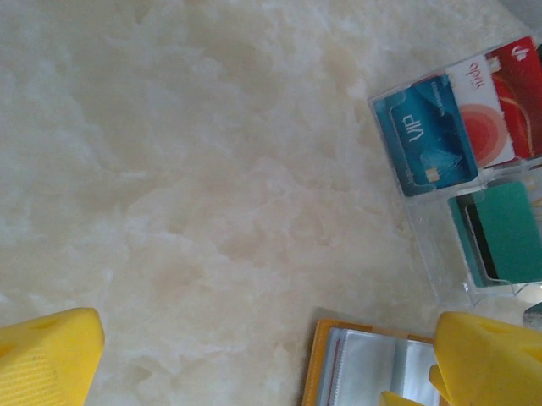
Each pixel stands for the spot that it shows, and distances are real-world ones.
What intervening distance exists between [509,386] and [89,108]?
203 mm

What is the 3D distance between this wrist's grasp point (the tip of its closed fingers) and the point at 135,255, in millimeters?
114

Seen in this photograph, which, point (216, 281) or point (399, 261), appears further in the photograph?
point (399, 261)

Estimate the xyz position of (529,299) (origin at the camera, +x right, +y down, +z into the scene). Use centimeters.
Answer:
(31.4, 11.1, 39.2)

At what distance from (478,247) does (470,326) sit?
0.246m

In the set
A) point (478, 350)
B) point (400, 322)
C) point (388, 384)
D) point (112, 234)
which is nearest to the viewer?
point (478, 350)

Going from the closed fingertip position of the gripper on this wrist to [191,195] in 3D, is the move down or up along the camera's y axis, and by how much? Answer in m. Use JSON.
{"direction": "up", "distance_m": 0.040}

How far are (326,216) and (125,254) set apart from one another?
0.142m

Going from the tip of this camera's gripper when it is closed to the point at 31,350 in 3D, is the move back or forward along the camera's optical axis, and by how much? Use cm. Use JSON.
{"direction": "back", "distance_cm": 2.6}

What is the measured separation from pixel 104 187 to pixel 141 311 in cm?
7.0

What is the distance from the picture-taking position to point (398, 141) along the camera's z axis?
283 millimetres

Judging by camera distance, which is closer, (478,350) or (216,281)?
(478,350)

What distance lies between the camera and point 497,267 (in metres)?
0.282

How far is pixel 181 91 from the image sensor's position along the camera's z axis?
205 millimetres

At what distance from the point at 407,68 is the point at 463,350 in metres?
0.304

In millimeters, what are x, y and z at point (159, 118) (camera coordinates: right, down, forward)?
(-62, -51, 196)

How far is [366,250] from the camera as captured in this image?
26.8 centimetres

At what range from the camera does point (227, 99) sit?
22.0 cm

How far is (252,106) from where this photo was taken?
0.229m

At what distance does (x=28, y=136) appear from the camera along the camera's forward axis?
163mm

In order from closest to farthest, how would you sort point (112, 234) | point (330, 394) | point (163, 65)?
point (112, 234) < point (163, 65) < point (330, 394)

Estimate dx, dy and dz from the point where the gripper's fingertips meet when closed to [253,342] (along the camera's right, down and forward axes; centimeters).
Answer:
(-0.8, 5.3, 11.8)

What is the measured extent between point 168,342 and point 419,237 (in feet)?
0.755

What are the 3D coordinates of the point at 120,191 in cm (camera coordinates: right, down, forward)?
(-7.9, -0.8, 18.2)

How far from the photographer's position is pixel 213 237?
0.675 ft

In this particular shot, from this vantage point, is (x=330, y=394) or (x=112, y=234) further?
(x=330, y=394)

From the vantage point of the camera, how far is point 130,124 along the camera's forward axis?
0.188 meters
